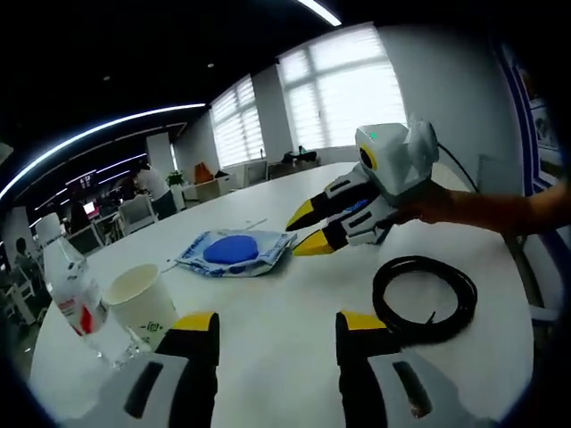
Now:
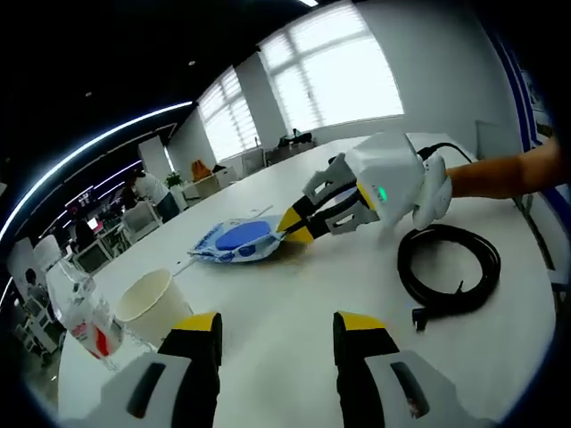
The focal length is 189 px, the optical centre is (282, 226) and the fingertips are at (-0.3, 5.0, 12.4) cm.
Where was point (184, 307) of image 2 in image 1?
[168, 302]
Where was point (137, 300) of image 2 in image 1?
[125, 288]
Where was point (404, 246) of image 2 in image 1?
[381, 275]
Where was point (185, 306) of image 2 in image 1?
[169, 302]
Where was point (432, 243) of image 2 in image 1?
[411, 274]
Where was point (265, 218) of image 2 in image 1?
[254, 232]
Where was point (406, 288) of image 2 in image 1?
[378, 314]
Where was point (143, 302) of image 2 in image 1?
[130, 290]
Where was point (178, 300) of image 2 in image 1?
[164, 295]
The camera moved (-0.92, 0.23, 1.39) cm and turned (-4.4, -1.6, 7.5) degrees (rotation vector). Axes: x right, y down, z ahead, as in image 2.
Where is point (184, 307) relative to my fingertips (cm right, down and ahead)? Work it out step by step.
Match in image 1: (168, 302)
Lens distortion: too large to triangulate
Estimated depth ~ 14.2 cm
Right of the camera ~ -8.9 cm
Down from the camera ~ 7.3 cm
From the fingertips = (right, down, depth) - fingertips = (-8.9, 7.3, 14.2) - (-0.3, 5.0, 12.4) = (-8.6, 2.3, 1.8) cm
Would closing now pinch that exact spot? no
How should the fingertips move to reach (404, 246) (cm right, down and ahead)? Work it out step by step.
Match in image 1: (381, 275)
Lens distortion: too large to triangulate
Estimated depth ~ 18.1 cm
Right of the camera ~ 13.8 cm
Down from the camera ~ 2.3 cm
From the fingertips = (right, down, depth) - fingertips = (13.8, 2.3, 18.1) - (-0.3, 5.0, 12.4) = (14.1, -2.7, 5.7) cm
Would closing now pinch that exact spot? no
